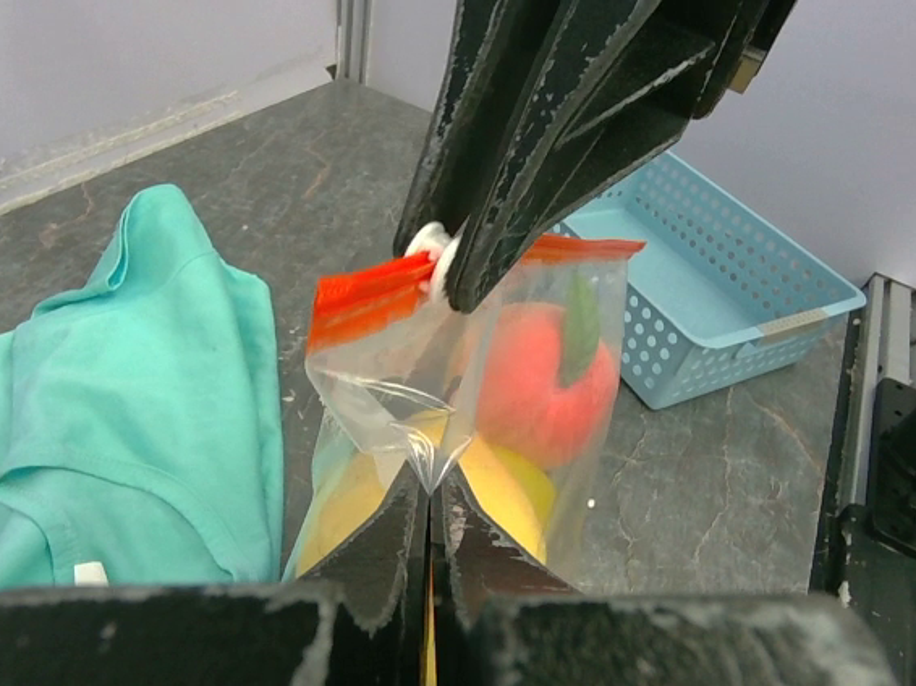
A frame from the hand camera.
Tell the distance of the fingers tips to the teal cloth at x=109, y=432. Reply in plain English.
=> The Euclidean distance from the gripper fingertips to the teal cloth is 30.6 centimetres.
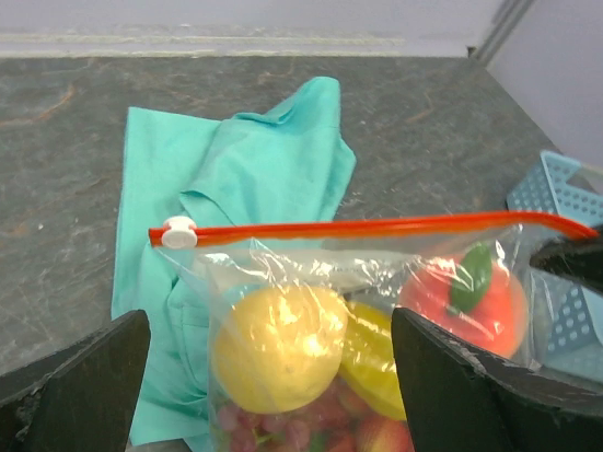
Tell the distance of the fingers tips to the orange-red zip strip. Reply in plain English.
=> The Euclidean distance from the gripper fingertips to the orange-red zip strip is 15.0 centimetres.
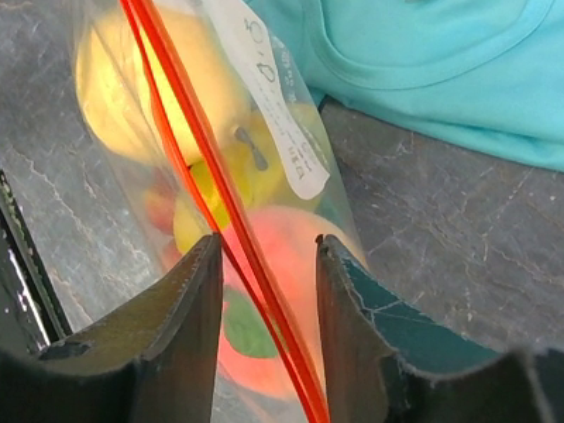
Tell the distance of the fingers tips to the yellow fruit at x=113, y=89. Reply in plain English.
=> The Euclidean distance from the gripper fingertips to the yellow fruit at x=113, y=89 is 10.7 centimetres.
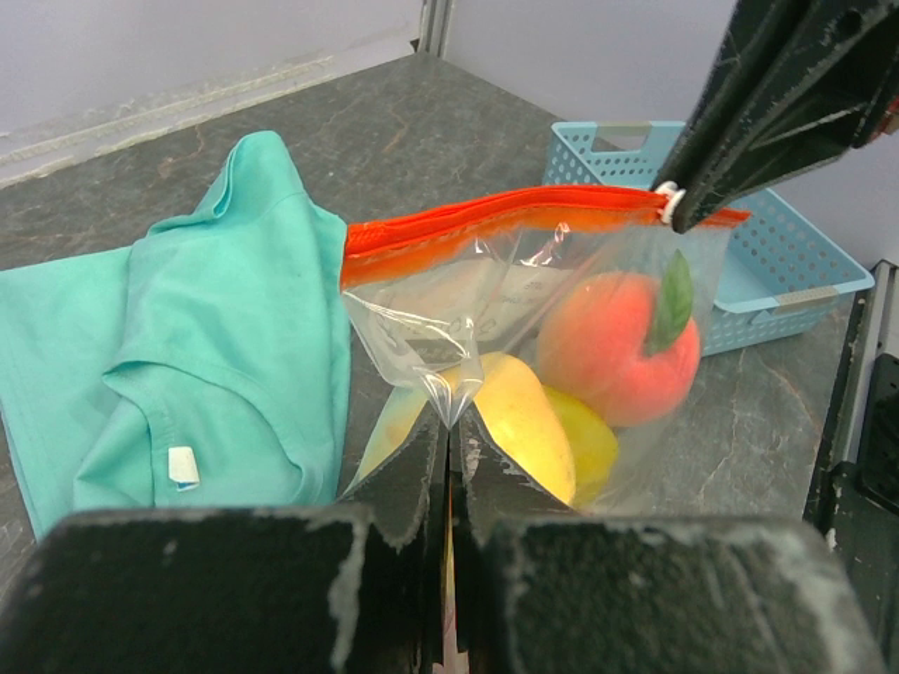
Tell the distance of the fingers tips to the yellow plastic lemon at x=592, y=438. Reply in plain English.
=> The Euclidean distance from the gripper fingertips to the yellow plastic lemon at x=592, y=438 is 12.0 centimetres.
